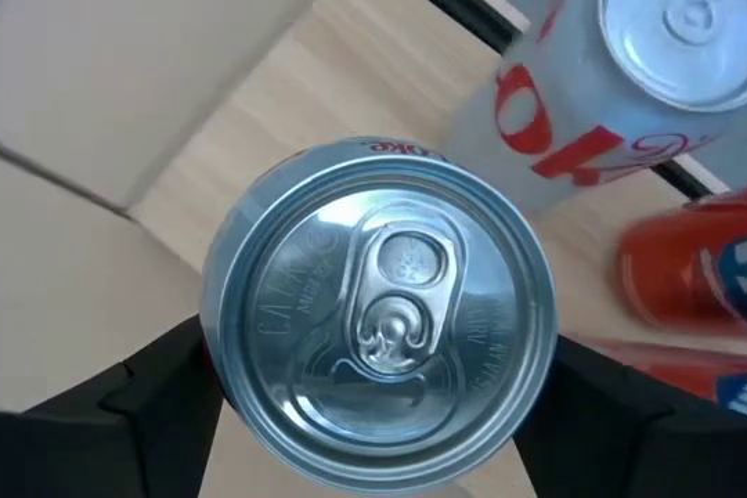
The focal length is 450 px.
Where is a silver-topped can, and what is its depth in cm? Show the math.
Pixel: (378, 313)
Opposite edges: (227, 217), (523, 415)
Span in the image = √((523 - 227)² + (415 - 217)²) = 356 px
True span ≈ 6.3 cm
Depth = focal length × true span / span in the image = 450 × 6.3 / 356 = 8.0 cm
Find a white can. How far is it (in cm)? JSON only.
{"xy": [619, 89], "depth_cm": 11.6}
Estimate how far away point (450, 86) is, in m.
0.238
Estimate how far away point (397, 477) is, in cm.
7.7
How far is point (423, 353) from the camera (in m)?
0.077
